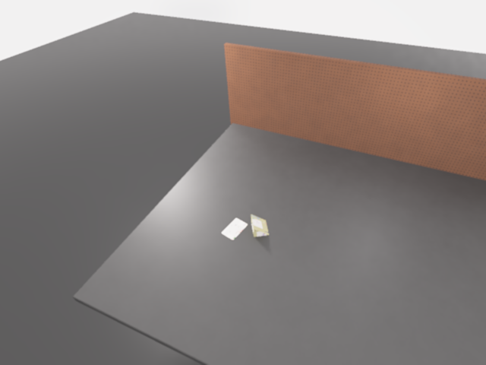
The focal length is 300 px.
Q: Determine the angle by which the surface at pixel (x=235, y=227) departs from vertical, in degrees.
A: 90
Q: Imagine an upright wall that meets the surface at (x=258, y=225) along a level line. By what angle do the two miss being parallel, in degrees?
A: 50
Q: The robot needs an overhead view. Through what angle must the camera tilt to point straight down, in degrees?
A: 48
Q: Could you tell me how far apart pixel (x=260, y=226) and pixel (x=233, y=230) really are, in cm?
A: 10
